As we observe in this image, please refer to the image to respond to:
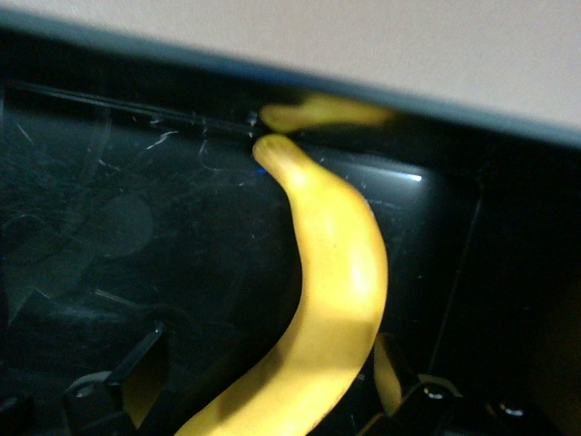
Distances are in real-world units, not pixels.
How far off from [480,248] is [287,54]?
0.440ft

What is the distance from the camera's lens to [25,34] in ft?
0.25

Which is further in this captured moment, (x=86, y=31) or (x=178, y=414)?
(x=178, y=414)

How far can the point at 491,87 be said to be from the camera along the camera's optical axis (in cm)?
17.0

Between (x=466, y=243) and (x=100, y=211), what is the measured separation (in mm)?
185

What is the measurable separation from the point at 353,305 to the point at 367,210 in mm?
40

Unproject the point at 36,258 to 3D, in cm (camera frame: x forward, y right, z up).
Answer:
(17.5, -12.9, -1.8)

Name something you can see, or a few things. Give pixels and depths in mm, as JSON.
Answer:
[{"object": "banana", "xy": [331, 300], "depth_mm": 145}]

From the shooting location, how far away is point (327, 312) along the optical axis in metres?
0.14

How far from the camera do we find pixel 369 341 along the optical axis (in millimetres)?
146

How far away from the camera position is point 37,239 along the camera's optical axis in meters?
0.17

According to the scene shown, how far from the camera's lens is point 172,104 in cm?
13.5

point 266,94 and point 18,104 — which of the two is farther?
point 18,104

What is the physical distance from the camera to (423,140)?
0.360 feet

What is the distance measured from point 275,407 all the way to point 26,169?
0.524 feet

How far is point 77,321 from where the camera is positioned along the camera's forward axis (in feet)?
0.60

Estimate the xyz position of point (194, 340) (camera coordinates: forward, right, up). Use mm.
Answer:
(187, -53, -63)

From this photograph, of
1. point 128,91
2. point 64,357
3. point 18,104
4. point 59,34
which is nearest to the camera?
point 59,34
